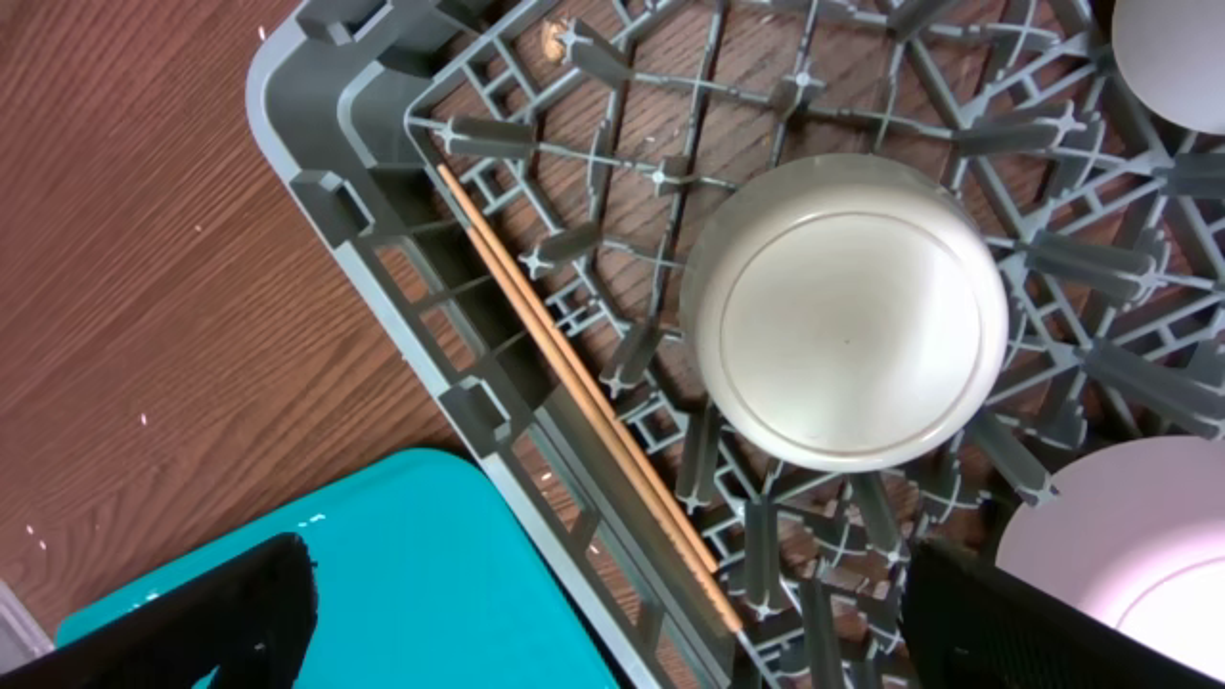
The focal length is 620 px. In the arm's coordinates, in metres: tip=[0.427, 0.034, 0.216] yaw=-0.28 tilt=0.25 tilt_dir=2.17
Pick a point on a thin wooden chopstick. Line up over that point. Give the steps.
Thin wooden chopstick: pixel (556, 345)
Where the gripper would land: (683, 342)
Offset right in the picture ≈ -0.067 m
Offset up in the picture ≈ -0.023 m
Picture right, in the arm's axes = (cos(yaw), sin(yaw)) = (cos(-0.28), sin(-0.28)) = (0.961, -0.276)
Picture up, in the arm's axes = (-sin(yaw), cos(yaw)) = (0.276, 0.961)
Move = offset right × picture right + offset up × picture up = -0.067 × (0.961, -0.276) + (-0.023) × (0.276, 0.961) = (-0.071, -0.004) m
Goal = tip + move = (0.427, 0.034) + (-0.071, -0.004) = (0.356, 0.030) m
Distance to move = √((-0.071)² + (-0.004)²) = 0.071 m
Lined up before moving (within 0.02 m)? 0.071 ≥ 0.02, so no
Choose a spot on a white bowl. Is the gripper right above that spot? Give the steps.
White bowl: pixel (845, 307)
Where the gripper would land: (683, 342)
Offset right in the picture ≈ 0.052 m
Offset up in the picture ≈ 0.017 m
Picture right, in the arm's axes = (cos(yaw), sin(yaw)) = (cos(-0.28), sin(-0.28)) = (0.961, -0.276)
Picture up, in the arm's axes = (-sin(yaw), cos(yaw)) = (0.276, 0.961)
Move = offset right × picture right + offset up × picture up = 0.052 × (0.961, -0.276) + 0.017 × (0.276, 0.961) = (0.055, 0.002) m
Goal = tip + move = (0.427, 0.034) + (0.055, 0.002) = (0.482, 0.036) m
Distance to move = √(0.055² + 0.002²) = 0.055 m
Lined up (within 0.02 m)? 0.055 ≥ 0.02, so no
